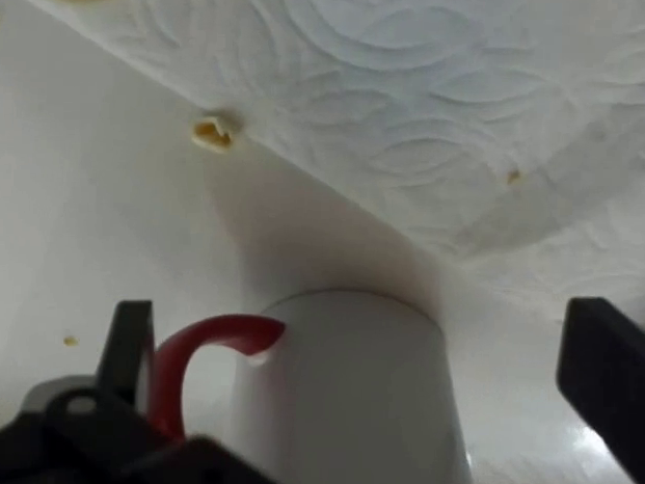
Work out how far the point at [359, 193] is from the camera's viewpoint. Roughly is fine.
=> 22cm
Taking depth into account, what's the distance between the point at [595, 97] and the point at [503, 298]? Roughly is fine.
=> 8cm
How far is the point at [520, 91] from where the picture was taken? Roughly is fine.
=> 20cm
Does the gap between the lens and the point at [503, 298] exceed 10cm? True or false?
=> true
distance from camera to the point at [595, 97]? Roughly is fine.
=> 20cm
